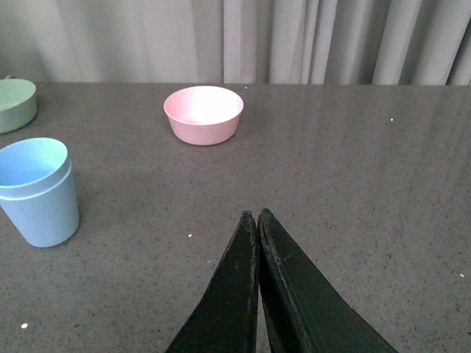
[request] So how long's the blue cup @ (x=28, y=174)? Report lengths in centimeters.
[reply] 11.3 cm
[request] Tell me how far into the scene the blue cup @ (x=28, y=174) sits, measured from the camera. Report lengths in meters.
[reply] 0.385 m
